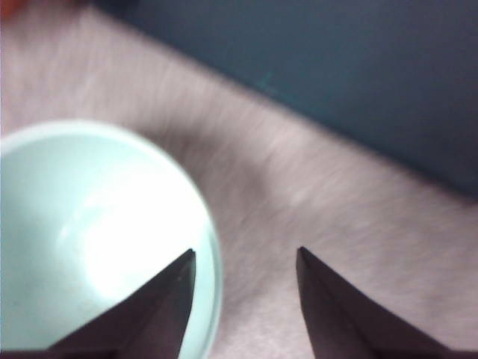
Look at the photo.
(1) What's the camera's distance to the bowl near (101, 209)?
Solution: approx. 0.181 m
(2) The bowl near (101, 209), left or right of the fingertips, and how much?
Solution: 0.078 m left
